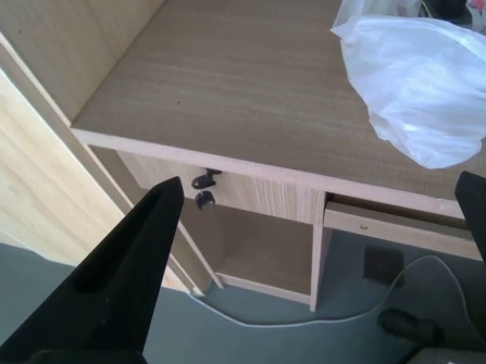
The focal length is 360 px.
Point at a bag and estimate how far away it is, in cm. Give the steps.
Location: (440, 74)
Endpoints: (446, 22), (446, 166)
Span in the image = 166 - 22 = 144 px
Real span ≈ 13.1 cm
Depth = focal length × real span / span in the image = 360 × 13.1 / 144 = 32.8 cm
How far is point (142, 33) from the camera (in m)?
0.532
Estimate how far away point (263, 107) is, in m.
0.445
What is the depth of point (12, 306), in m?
1.080
